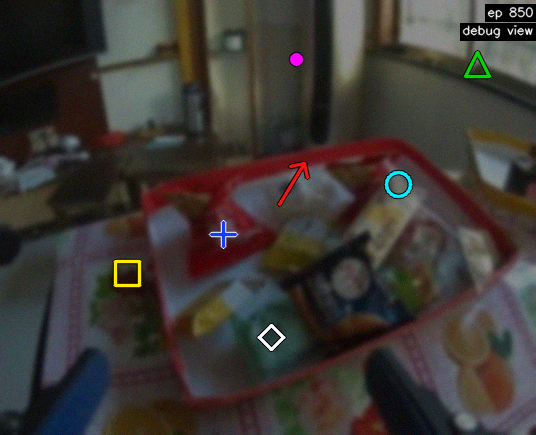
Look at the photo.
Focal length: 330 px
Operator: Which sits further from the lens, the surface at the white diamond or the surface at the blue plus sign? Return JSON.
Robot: {"value": "surface at the blue plus sign"}
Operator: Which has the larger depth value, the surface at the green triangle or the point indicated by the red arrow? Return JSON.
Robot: {"value": "surface at the green triangle"}
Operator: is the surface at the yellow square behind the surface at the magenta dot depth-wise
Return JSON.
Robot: {"value": false}
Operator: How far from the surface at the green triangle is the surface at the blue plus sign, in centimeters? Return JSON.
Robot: {"value_cm": 173.6}
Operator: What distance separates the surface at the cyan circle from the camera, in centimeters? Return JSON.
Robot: {"value_cm": 24.9}
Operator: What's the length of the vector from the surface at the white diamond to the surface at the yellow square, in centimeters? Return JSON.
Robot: {"value_cm": 14.3}
